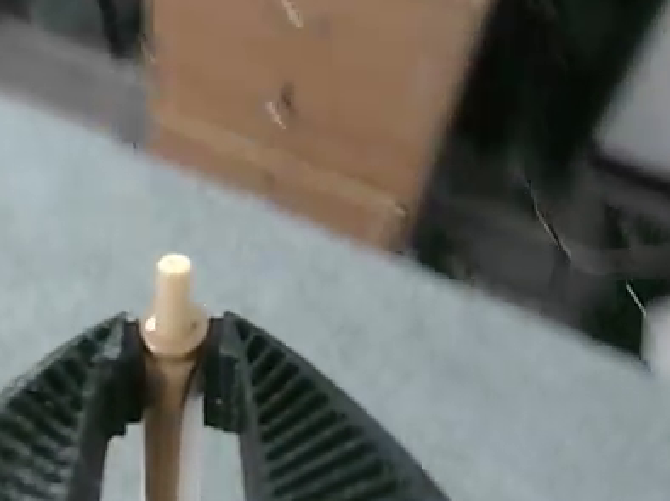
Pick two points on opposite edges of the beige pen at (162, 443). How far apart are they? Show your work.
True size ≈ 1.1 cm
Edges: (143, 443), (199, 443)
Size in the image = 199 - 143 = 56 px
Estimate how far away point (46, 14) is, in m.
2.07
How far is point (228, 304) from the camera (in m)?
0.49
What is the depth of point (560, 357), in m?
0.48
